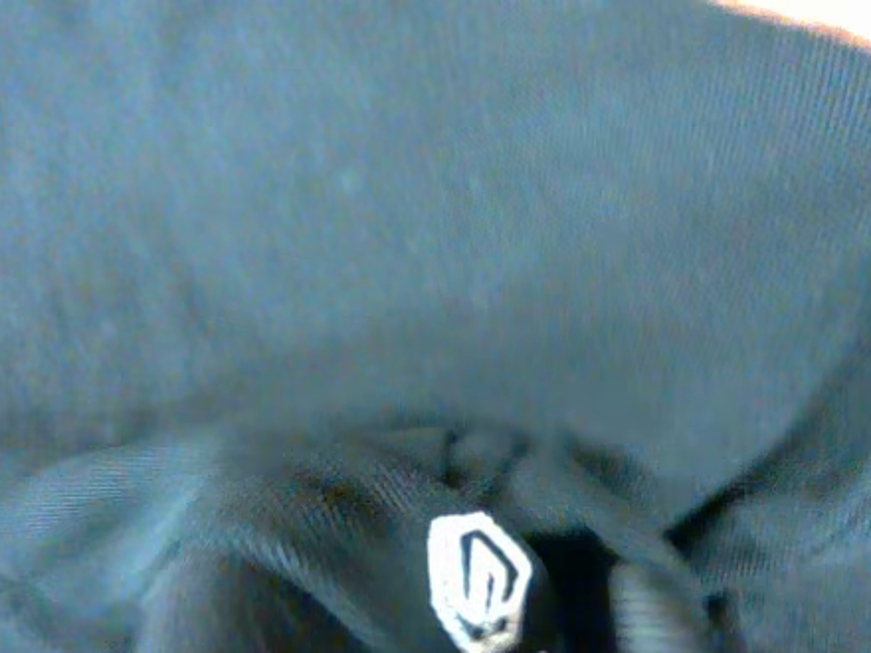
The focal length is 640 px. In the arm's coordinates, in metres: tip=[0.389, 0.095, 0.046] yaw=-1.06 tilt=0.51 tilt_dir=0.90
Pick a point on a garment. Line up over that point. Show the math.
Garment: pixel (644, 228)
Going straight down, the gripper lands at: (539, 519)
Gap right in the picture ≈ 0.022 m
Gap up in the picture ≈ 0.064 m
Picture right, in the arm's axes = (cos(yaw), sin(yaw)) = (cos(-1.06), sin(-1.06)) = (0.489, -0.872)
Picture up, in the arm's axes = (-sin(yaw), cos(yaw)) = (0.872, 0.489)
Move = gap right × picture right + gap up × picture up = 0.022 × (0.489, -0.872) + 0.064 × (0.872, 0.489) = (0.067, 0.012) m
Goal = tip + move = (0.389, 0.095) + (0.067, 0.012) = (0.456, 0.107) m
Length of the move = √(0.067² + 0.012²) = 0.068 m
Lined up to begin with (within 0.02 m)? 0.068 ≥ 0.02, so no
